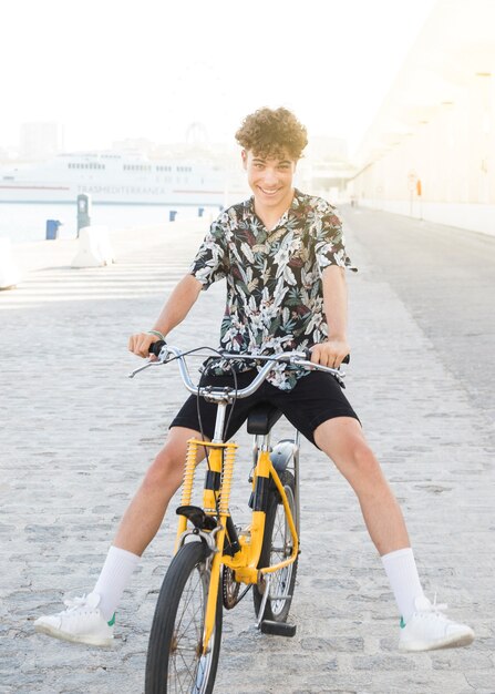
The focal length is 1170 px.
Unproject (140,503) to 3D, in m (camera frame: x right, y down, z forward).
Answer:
(-0.32, 0.47, 3.49)

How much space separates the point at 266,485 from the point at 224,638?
70 cm

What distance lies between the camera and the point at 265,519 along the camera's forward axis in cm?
368

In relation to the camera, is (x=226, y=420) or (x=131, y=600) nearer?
(x=226, y=420)

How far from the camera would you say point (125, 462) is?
6.75 meters

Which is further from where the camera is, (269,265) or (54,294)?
(54,294)

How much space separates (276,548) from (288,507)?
0.56ft

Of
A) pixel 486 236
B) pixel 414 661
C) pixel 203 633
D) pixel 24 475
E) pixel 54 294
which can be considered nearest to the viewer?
pixel 203 633

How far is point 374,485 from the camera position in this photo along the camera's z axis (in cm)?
350

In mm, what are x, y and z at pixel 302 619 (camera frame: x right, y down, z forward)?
(200, 983, 4238)

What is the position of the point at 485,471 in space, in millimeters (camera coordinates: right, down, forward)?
(1318, 689, 6488)

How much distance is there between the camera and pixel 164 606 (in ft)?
9.84

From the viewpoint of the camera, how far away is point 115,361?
35.9ft

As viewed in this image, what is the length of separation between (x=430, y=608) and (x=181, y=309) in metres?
1.22

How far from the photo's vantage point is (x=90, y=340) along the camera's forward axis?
12500mm

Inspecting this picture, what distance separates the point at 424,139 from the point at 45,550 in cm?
6881

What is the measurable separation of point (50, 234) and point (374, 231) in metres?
14.3

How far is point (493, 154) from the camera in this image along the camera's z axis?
43.2 meters

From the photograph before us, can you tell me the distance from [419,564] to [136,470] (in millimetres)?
2172

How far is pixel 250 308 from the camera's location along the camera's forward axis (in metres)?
3.75

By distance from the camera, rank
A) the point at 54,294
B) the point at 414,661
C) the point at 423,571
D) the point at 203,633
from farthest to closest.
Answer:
the point at 54,294 > the point at 423,571 > the point at 414,661 > the point at 203,633

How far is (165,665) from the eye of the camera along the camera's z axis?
301 centimetres

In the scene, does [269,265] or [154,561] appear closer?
[269,265]
